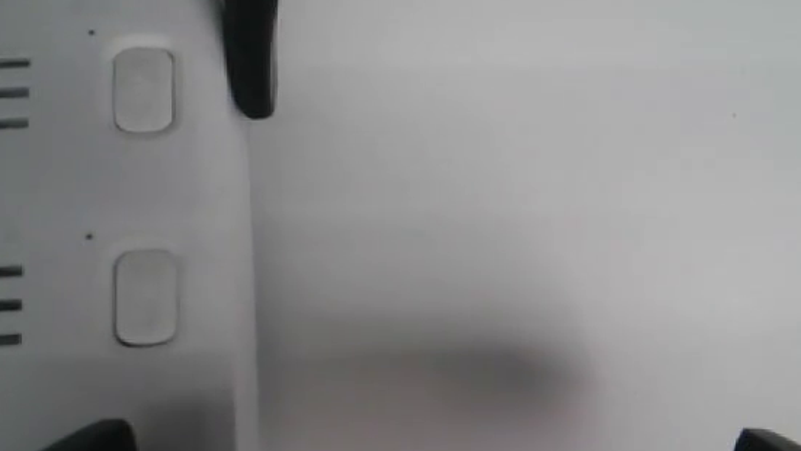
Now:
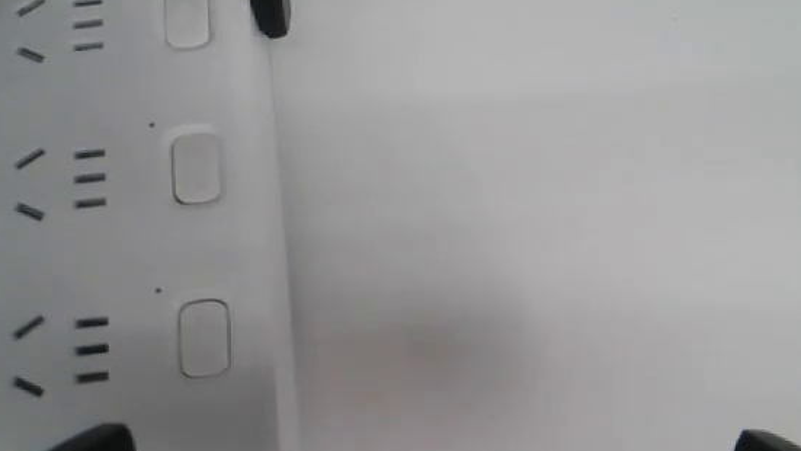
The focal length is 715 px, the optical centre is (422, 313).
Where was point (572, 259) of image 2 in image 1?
[627, 376]
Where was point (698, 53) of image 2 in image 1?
[791, 116]
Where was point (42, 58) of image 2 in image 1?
out of view
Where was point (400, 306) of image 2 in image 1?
[406, 428]
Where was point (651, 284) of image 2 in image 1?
[725, 414]
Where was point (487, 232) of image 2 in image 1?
[521, 334]
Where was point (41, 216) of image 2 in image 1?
out of view
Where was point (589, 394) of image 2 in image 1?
out of view
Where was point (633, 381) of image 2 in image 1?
out of view
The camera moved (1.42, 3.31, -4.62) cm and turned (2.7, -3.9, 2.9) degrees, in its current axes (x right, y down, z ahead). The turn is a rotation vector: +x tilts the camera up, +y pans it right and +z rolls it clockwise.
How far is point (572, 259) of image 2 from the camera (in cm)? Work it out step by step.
Match in image 1: (627, 376)
Lens distortion: small
Without the rotation = (627, 376) rotated by (-2.7, 3.9, -2.9) degrees = (686, 400)
Disparity in y = 400 - 259 = 141 px
Pixels from centre = 400 - 313 = 87 px
Depth = (focal length * move down - pixels from centre * move ahead) / disparity = (715 * 3.31 - 87 * (-4.62)) / 141 = (2366.65 - (-401.94)) / 141 = 2768.59 / 141 = 19.6 cm
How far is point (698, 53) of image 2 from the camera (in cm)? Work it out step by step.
Match in image 1: (791, 116)
Lens distortion: small
Without the rotation = (791, 116) rotated by (-2.7, 3.9, -2.9) degrees = (840, 125)
Disparity in x = 840 - 698 = 142 px
Pixels from centre = 840 - 422 = 418 px
Depth = (focal length * move right - pixels from centre * move ahead) / disparity = (715 * 1.42 - 418 * (-4.62)) / 142 = (1015.3 - (-1931.16)) / 142 = 2946.46 / 142 = 20.7 cm
